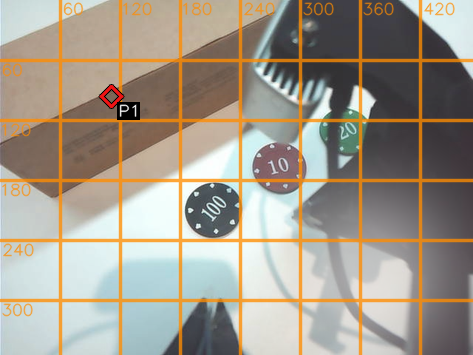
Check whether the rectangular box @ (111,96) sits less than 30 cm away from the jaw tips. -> Yes.
